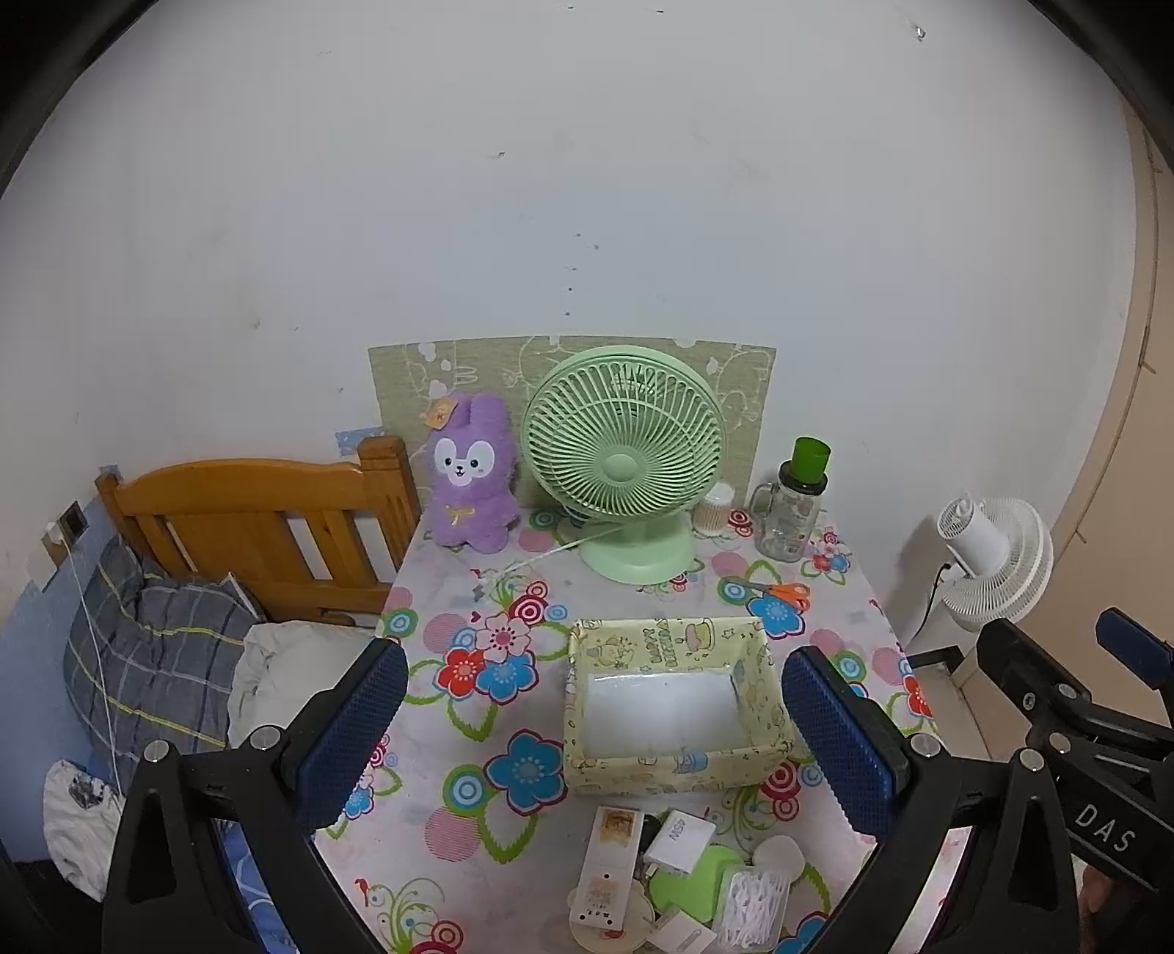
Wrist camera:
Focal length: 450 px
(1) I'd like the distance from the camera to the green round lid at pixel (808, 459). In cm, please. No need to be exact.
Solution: It's about 55 cm away.
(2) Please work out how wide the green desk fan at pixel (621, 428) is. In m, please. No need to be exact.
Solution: 0.21 m wide.
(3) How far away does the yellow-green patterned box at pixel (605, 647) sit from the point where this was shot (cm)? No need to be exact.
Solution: Approximately 45 cm.
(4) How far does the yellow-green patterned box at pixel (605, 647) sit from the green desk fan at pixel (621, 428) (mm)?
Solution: About 221 mm.
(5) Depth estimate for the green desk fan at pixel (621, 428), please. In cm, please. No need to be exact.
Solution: The depth is 42 cm.
